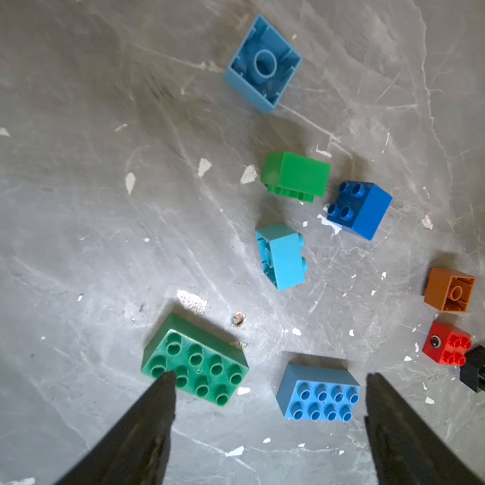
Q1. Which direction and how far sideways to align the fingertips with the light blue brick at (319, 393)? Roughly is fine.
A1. right 4 centimeters

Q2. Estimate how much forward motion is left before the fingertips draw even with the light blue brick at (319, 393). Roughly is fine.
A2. around 7 centimeters

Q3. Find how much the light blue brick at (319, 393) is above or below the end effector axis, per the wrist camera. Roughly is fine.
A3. down 11 centimeters

